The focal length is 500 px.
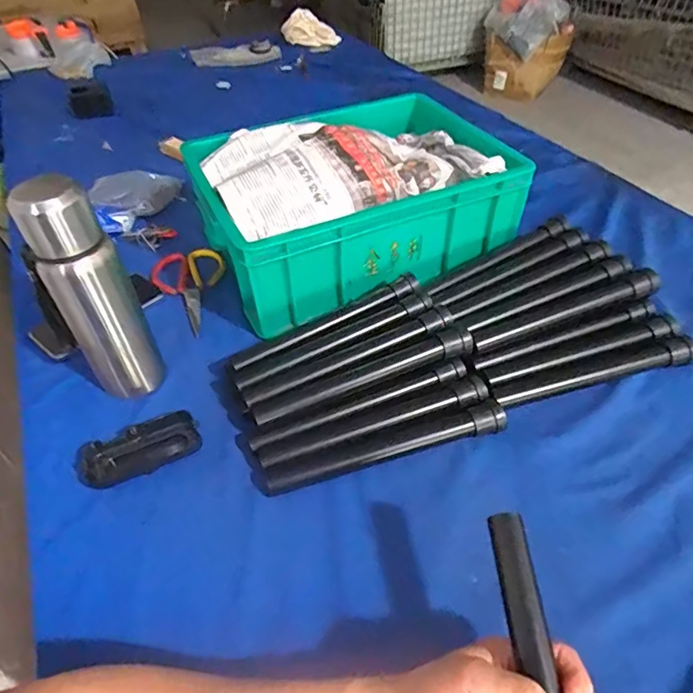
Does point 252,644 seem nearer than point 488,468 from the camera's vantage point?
Yes

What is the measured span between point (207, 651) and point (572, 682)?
26.7cm

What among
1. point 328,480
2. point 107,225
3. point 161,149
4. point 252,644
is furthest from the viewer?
point 161,149

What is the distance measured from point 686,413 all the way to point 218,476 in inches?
19.41

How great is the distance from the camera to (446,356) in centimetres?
54.8

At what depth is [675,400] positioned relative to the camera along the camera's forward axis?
1.791 ft

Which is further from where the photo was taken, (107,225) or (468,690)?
(107,225)

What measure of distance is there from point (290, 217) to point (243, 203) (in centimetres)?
5.7

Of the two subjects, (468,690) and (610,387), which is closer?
(468,690)

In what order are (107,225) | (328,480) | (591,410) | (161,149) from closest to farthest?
(328,480) → (591,410) → (107,225) → (161,149)

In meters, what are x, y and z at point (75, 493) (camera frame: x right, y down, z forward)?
(-0.261, 0.141, 0.484)

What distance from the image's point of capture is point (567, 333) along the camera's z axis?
590mm

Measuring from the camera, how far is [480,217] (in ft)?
2.170

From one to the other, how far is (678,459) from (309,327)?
15.91 inches

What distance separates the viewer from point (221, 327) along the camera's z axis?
0.657 meters

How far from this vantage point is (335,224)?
566 mm

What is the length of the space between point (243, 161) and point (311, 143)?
0.100 metres

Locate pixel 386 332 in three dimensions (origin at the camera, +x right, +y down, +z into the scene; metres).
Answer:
(0.045, -0.016, 0.570)

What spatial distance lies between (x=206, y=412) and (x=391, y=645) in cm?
29.1

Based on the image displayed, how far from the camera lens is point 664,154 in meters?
2.247

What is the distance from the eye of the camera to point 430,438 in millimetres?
510

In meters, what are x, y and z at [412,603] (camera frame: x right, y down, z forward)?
(0.054, 0.212, 0.415)

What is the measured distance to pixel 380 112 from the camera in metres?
0.809
